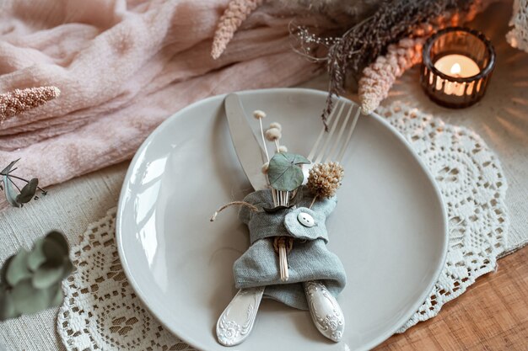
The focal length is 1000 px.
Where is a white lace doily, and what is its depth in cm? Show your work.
Pixel: (466, 261)
Endpoints: (57, 321), (506, 187)
Span in pixels = sqrt((506 - 57)**2 + (321 - 187)**2) = 469 px
Real span ~ 38.9 cm
Distance from the camera = focal length * real span / span in pixels = 1000 * 38.9 / 469 = 82.9 cm
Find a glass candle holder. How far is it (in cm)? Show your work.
Pixel: (456, 66)
Endpoints: (445, 106), (468, 29)
Span in pixels = sqrt((468 - 445)**2 + (106 - 29)**2) = 80 px
Real span ~ 7.5 cm
Distance from the camera = focal length * real span / span in pixels = 1000 * 7.5 / 80 = 93.8 cm
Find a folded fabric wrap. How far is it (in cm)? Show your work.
Pixel: (301, 252)
Endpoints: (267, 189), (307, 308)
Span in pixels = sqrt((307 - 267)**2 + (308 - 189)**2) = 126 px
Real span ~ 9.7 cm
Distance from the camera = focal length * real span / span in pixels = 1000 * 9.7 / 126 = 77.0 cm
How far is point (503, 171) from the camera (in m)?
0.878
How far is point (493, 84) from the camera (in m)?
0.937
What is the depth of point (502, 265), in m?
0.829
